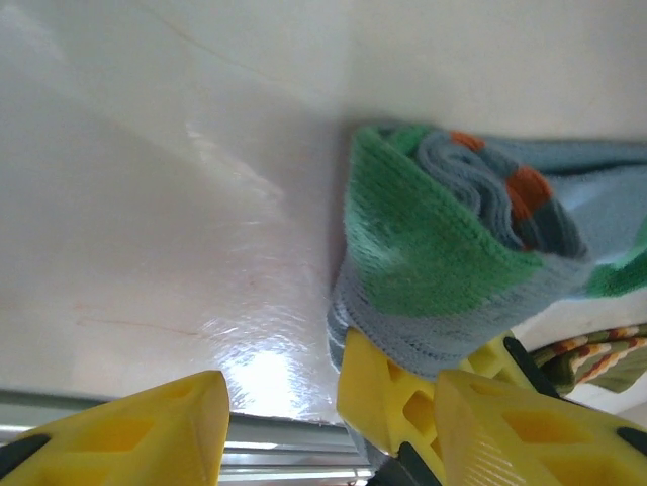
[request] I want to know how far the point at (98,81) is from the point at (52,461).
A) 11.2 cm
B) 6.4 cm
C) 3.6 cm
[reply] B) 6.4 cm
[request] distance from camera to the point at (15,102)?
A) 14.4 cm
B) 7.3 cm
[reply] B) 7.3 cm
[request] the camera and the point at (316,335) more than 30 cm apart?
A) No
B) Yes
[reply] A) No
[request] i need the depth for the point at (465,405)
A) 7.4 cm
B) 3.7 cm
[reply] A) 7.4 cm
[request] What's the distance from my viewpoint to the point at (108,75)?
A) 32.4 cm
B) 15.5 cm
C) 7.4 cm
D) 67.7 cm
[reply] C) 7.4 cm
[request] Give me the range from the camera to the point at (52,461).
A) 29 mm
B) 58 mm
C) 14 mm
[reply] B) 58 mm
